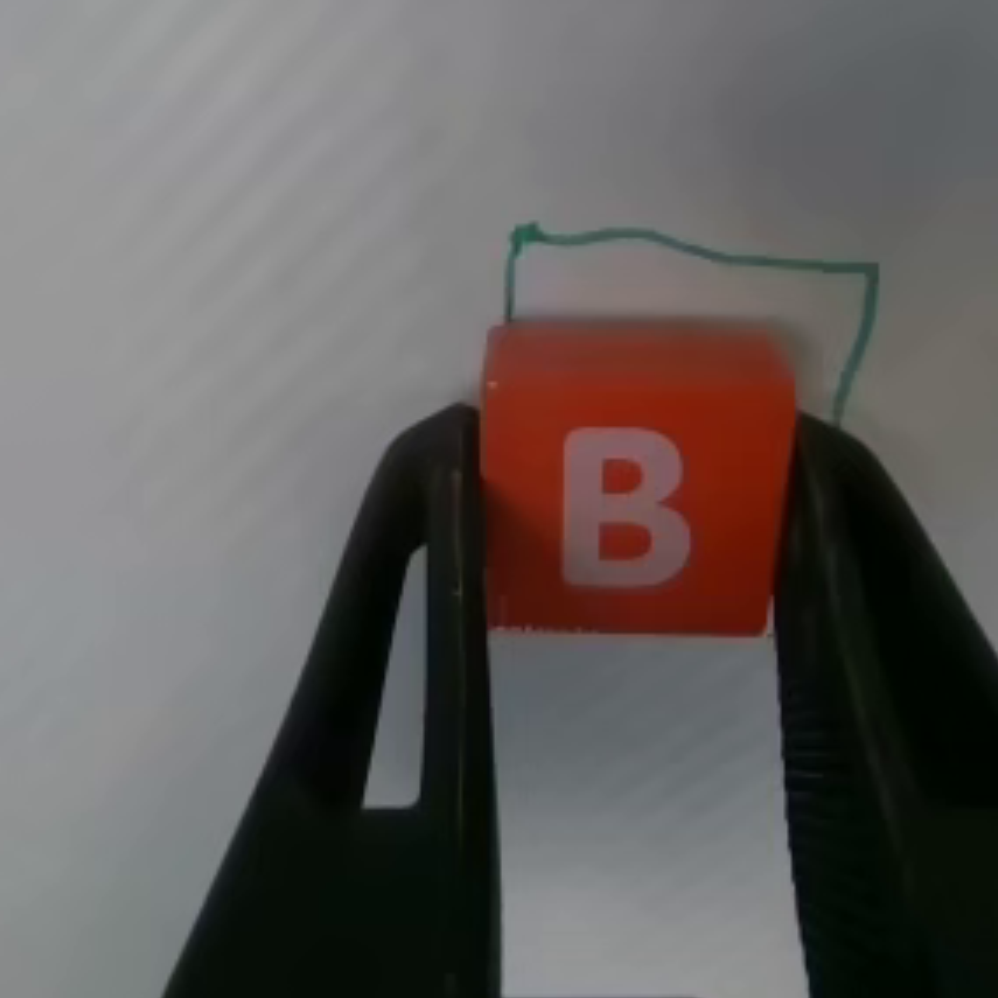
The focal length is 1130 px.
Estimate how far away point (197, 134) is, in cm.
11.7
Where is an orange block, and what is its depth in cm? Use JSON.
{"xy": [639, 411], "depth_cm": 10.9}
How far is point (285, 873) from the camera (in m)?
0.08
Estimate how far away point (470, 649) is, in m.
0.09
